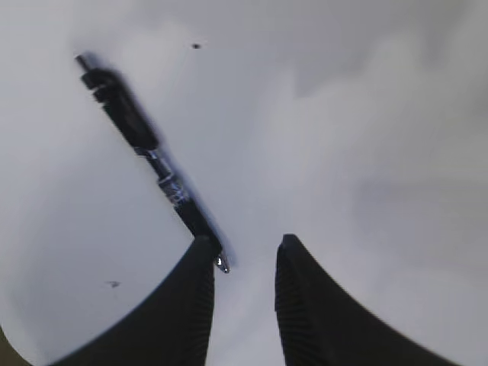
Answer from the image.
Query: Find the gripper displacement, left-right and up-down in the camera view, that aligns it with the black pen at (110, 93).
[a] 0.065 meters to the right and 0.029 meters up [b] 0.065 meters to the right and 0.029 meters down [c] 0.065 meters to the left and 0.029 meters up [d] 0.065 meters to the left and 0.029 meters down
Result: c
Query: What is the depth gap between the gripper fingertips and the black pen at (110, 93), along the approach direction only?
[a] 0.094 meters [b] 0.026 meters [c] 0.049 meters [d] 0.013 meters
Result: a
